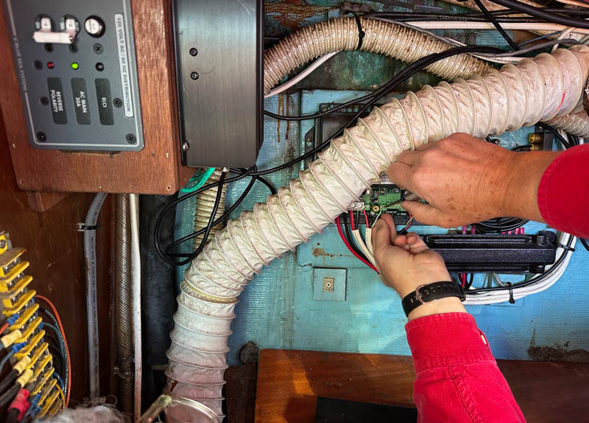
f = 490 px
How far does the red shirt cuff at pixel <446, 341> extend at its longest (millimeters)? 105 millimeters.
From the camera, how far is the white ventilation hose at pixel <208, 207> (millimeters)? 827 millimeters.
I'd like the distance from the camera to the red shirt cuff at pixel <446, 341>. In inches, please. 24.9 inches.
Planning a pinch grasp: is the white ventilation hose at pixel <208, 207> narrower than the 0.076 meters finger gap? Yes.
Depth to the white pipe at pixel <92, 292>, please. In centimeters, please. 74.1 centimeters.
